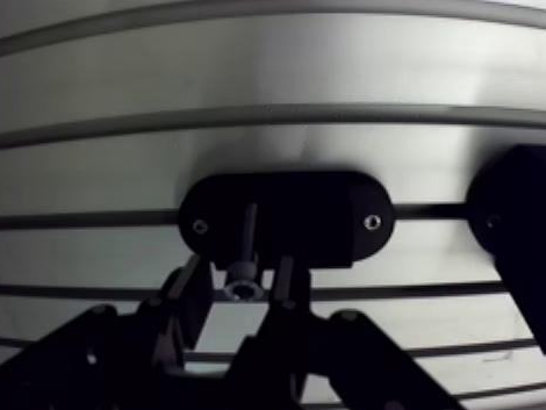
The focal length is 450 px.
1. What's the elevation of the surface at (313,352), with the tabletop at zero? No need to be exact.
10 centimetres.
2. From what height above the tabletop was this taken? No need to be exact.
19 centimetres.
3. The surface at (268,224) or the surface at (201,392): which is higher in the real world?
The surface at (201,392).
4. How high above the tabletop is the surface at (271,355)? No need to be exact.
12 centimetres.
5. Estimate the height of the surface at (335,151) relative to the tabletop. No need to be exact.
0 centimetres.
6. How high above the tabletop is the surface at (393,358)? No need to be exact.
11 centimetres.
